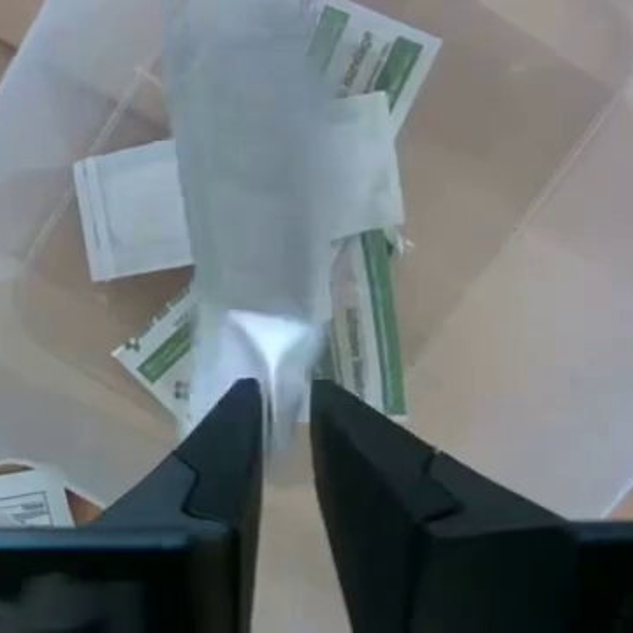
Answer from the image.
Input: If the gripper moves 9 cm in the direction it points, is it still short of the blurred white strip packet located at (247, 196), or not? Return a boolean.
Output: false
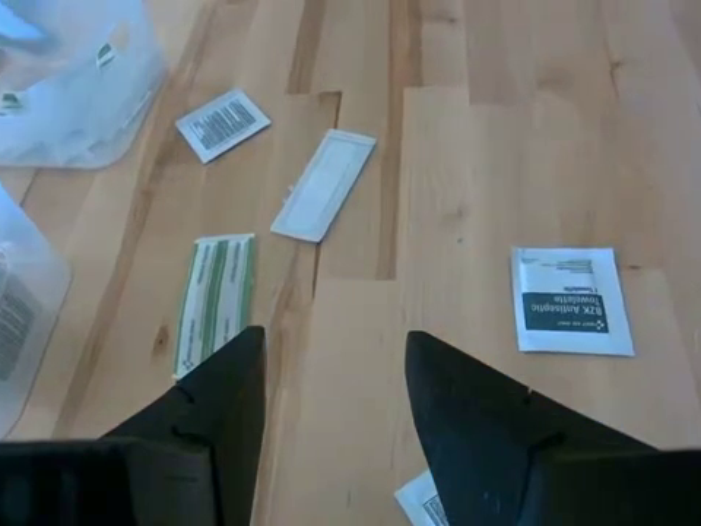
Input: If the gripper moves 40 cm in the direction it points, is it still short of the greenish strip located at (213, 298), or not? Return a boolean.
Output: false
